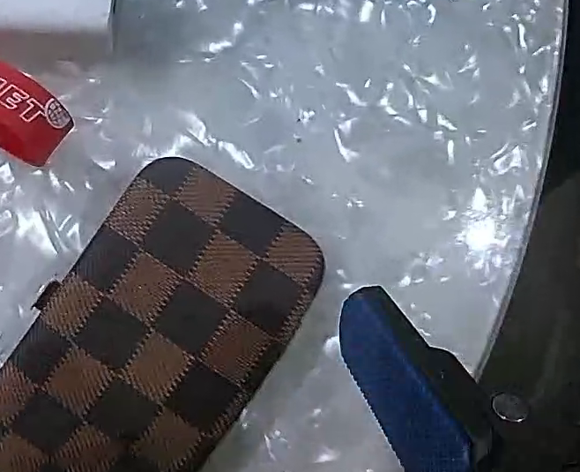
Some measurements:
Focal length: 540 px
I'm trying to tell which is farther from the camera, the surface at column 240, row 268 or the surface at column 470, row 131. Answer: The surface at column 470, row 131.
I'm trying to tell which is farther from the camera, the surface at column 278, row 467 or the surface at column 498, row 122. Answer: The surface at column 498, row 122.
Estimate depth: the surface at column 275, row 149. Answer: 6.9 inches.
